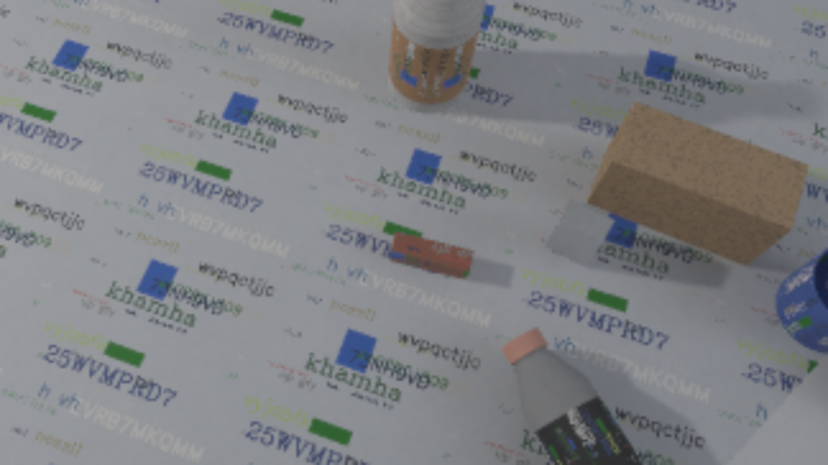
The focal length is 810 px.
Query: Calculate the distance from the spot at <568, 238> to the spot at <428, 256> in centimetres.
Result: 10.5
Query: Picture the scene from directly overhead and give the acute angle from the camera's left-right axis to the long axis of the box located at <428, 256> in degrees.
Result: 13
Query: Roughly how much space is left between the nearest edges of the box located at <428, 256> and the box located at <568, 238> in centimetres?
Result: 5.9
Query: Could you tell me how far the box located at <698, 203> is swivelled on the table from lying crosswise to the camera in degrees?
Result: 23
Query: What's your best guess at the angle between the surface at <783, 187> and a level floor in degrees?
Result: 0
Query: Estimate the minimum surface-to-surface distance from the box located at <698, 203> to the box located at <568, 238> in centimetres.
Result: 3.1
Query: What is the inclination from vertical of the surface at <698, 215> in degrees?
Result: 0
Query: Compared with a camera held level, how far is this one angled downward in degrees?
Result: 67
